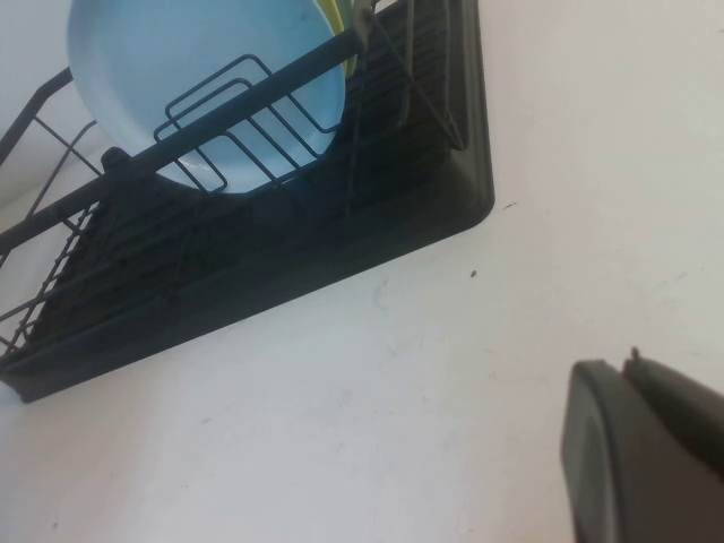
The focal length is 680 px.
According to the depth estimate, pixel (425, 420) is 30.6 cm from the camera.
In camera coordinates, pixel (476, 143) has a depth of 39.3 cm.
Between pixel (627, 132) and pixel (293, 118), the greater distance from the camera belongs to pixel (293, 118).
